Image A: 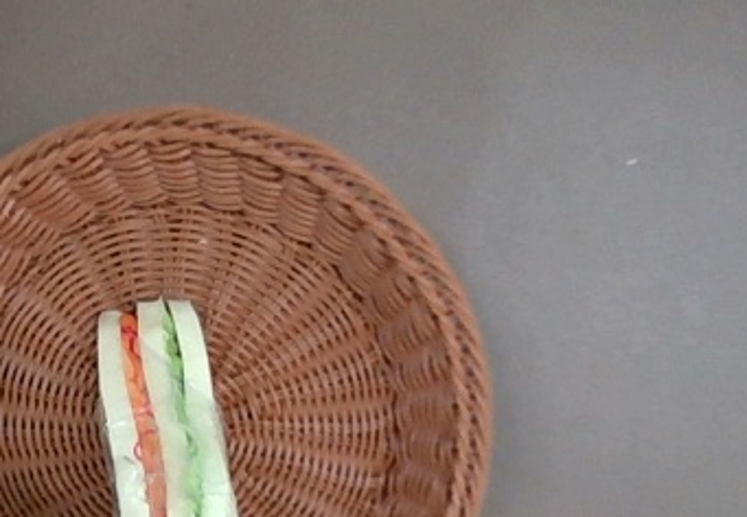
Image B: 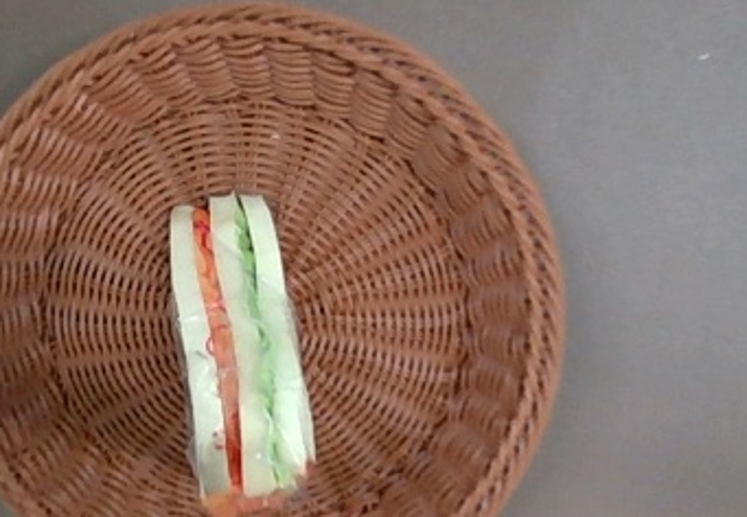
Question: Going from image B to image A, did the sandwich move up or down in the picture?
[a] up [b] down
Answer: [b]

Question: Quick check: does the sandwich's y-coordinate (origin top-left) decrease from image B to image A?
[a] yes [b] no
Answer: [b]

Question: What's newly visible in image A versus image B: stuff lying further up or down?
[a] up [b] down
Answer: [a]

